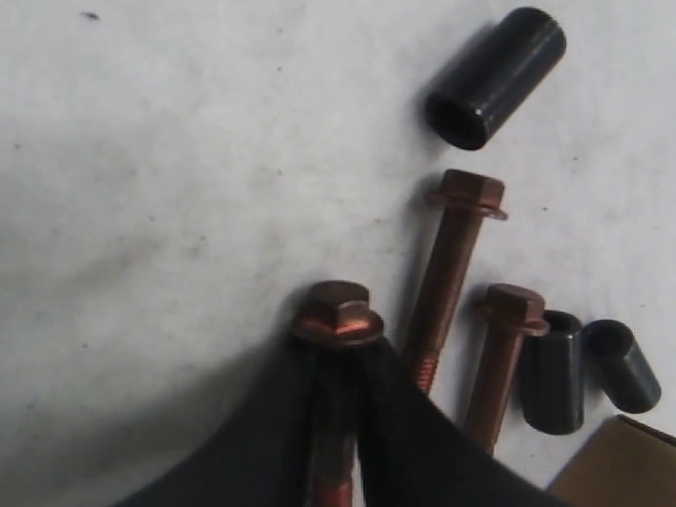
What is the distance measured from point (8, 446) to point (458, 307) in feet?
0.349

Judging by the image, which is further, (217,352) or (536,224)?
(536,224)

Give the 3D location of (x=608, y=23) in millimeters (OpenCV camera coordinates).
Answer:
(81, -62, 157)

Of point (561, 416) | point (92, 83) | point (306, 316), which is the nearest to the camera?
point (92, 83)

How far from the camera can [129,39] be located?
9.0 cm

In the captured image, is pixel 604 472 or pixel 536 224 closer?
pixel 536 224

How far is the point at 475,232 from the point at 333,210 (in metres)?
0.035

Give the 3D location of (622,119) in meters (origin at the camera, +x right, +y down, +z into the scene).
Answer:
(0.091, -0.036, 0.168)

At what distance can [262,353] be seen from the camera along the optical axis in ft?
0.371

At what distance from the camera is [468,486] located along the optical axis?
6.4 centimetres

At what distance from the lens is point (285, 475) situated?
6.7 centimetres

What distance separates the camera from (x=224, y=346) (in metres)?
0.108

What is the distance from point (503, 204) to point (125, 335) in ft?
0.336

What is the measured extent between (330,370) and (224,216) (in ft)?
0.125

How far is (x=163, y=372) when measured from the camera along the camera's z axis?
102mm

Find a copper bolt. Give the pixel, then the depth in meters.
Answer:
[338,315], 0.103 meters

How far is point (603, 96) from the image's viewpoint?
6.33 inches

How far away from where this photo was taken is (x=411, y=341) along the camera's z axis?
0.130 meters
